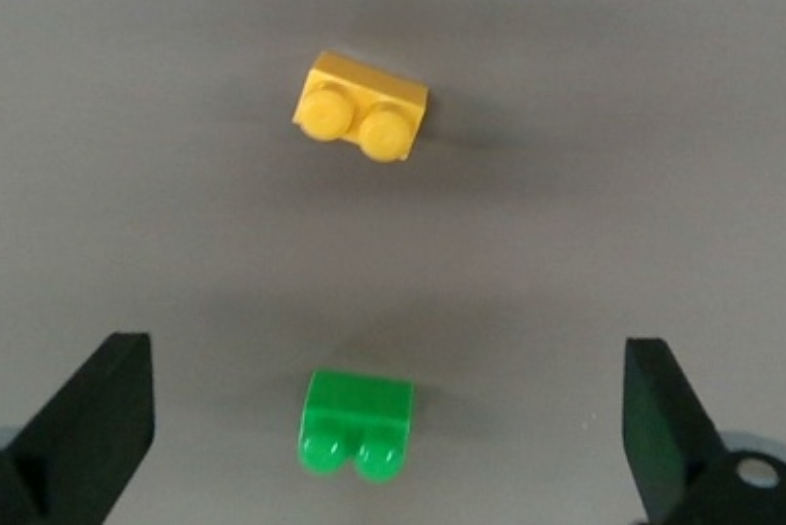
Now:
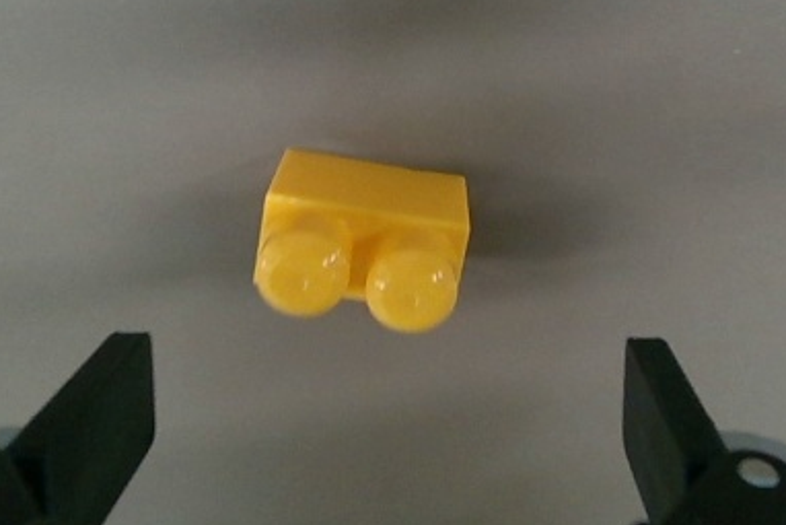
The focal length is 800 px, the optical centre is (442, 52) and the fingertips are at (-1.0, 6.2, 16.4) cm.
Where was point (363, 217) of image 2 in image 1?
[363, 93]
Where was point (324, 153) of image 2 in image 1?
[345, 56]
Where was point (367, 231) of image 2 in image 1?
[364, 102]
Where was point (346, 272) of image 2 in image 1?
[348, 122]
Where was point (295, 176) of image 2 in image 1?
[327, 64]
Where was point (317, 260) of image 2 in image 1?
[333, 109]
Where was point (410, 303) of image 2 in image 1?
[383, 139]
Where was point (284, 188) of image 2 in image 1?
[321, 68]
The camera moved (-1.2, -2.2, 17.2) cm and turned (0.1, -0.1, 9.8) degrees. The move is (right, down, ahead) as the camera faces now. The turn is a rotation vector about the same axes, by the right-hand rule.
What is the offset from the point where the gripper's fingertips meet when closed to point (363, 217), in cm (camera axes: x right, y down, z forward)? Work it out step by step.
In image 1: (363, 93)
Lens distortion: small
With the camera's turn undone = (363, 93) rotated by (-0.1, 0.1, -9.8) degrees = (373, 107)
Disparity in y = 107 − 217 = -110 px
Pixels from centre = 107 − 52 = 55 px
Depth = (focal length × move down − pixels from centre × move ahead) ÷ disparity = (800 × (-2.2) − 55 × 17.2) ÷ (-110) = (-1760 − 946) ÷ (-110) = -2706 ÷ (-110) = 24.6 cm
Right of the camera = (x − centre x) × depth ÷ focal length = (363 − 442) × 24.6 ÷ 800 = -2.4 cm
Down from the camera = (y − centre y) × depth ÷ focal length = (217 − 52) × 24.6 ÷ 800 = 5.1 cm
Offset = (right, down, depth) − fingertips = (-2.4, 5.1, 24.6) − (-1.0, 6.2, 16.4) = (-1.4, -1.1, 8.2) cm
Would the fingertips close on that exact spot? no
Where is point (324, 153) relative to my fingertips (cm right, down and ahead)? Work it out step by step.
In image 1: (345, 56)
Lens distortion: small
With the camera's turn undone = (345, 56) rotated by (-0.1, 0.1, -9.8) degrees = (349, 74)
Disparity in y = 74 − 153 = -79 px
Pixels from centre = 74 − 52 = 22 px
Depth = (focal length × move down − pixels from centre × move ahead) ÷ disparity = (800 × (-2.2) − 22 × 17.2) ÷ (-79) = (-1760 − 378.4) ÷ (-79) = -2138.4 ÷ (-79) = 27.1 cm
Right of the camera = (x − centre x) × depth ÷ focal length = (324 − 442) × 27.1 ÷ 800 = -4.0 cm
Down from the camera = (y − centre y) × depth ÷ focal length = (153 − 52) × 27.1 ÷ 800 = 3.4 cm
Offset = (right, down, depth) − fingertips = (-4.0, 3.4, 27.1) − (-1.0, 6.2, 16.4) = (-3.0, -2.8, 10.7) cm
Would the fingertips close on that exact spot? no
